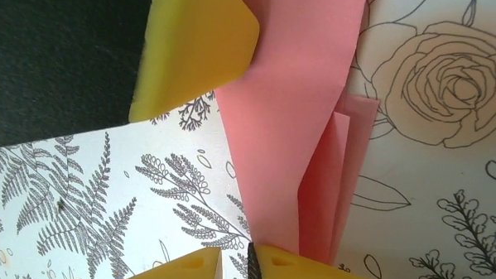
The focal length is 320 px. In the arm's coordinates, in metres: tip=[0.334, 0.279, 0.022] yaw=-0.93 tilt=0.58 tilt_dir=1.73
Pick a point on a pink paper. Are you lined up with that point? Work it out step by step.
Pink paper: pixel (318, 194)
Going straight down, the gripper lands at: (251, 246)
Gap right in the image: about 0.020 m
Gap up in the image: about 0.020 m
Image right, in the arm's axes = (cos(yaw), sin(yaw)) = (cos(-0.93), sin(-0.93)) = (0.598, -0.802)
Image up, in the arm's axes = (-sin(yaw), cos(yaw)) = (0.802, 0.598)
Move = gap right * image right + gap up * image up = 0.020 * (0.598, -0.802) + 0.020 * (0.802, 0.598) = (0.028, -0.004) m
Goal = tip + move = (0.334, 0.279) + (0.028, -0.004) = (0.362, 0.275) m
Distance to move = sqrt(0.028^2 + (-0.004)^2) = 0.028 m
Lined up (within 0.02 m)? 0.028 >= 0.02, so no
